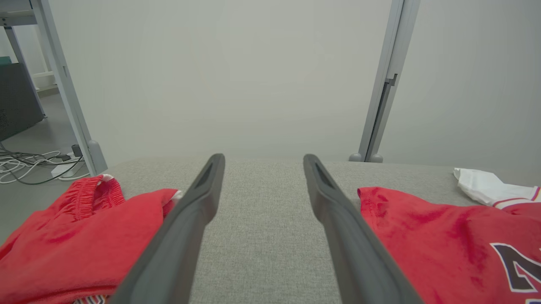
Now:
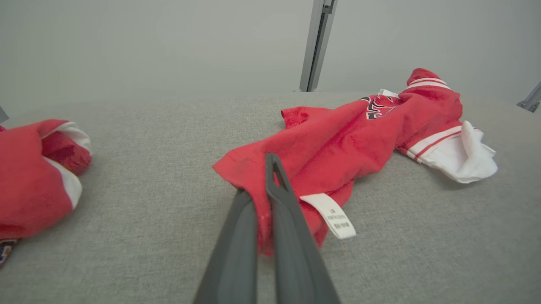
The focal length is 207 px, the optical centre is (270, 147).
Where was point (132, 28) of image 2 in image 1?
[215, 96]
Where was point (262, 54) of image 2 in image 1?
[323, 120]
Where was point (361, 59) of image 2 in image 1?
[425, 127]
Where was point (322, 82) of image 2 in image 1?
[382, 148]
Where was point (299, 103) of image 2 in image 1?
[368, 178]
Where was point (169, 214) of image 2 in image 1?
[252, 293]
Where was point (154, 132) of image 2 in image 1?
[234, 198]
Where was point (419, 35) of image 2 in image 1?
[491, 106]
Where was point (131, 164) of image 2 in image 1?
[216, 230]
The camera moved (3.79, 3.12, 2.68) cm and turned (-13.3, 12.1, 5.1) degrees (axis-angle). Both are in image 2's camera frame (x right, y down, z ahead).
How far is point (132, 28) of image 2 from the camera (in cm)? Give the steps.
Match in image 1: (215, 96)
Lens distortion: too large to triangulate
Estimated depth ≈ 51.8 cm
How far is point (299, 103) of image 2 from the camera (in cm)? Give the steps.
Match in image 1: (368, 178)
Lens distortion: small
With the camera's turn undone = (368, 178) rotated by (13.3, -12.1, -5.1) degrees = (318, 123)
Parallax in y = 123 − 103 = 20 px
Pixels from centre = 123 − 147 = -24 px
Depth = (focal length × move down − pixels from centre × move ahead) ÷ parallax = (207 × 3.12 − (-24) × 2.68) ÷ 20 = (645.84 − (-64.32)) ÷ 20 = 710.16 ÷ 20 = 35.5 cm
